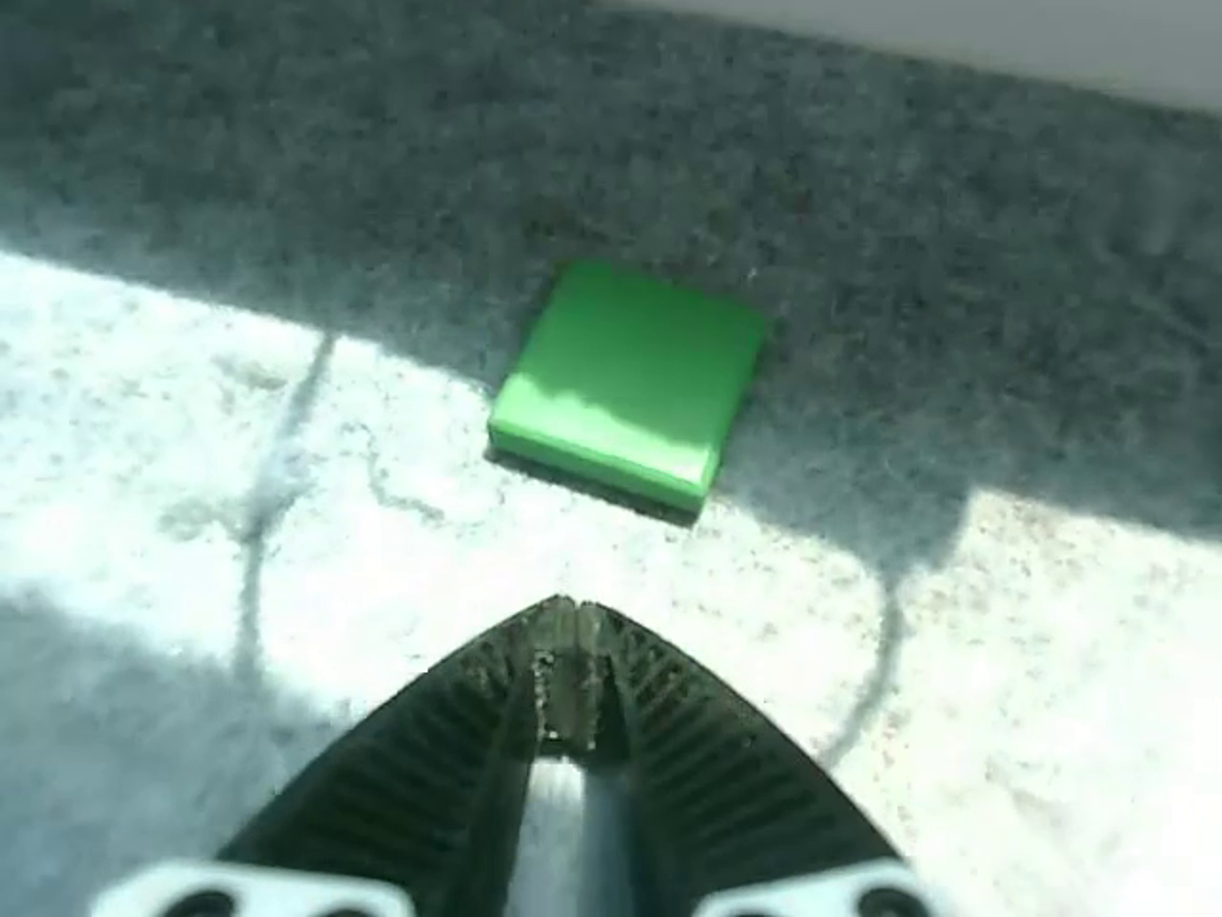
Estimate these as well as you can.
Width of the green square please.
roughly 3.5 centimeters

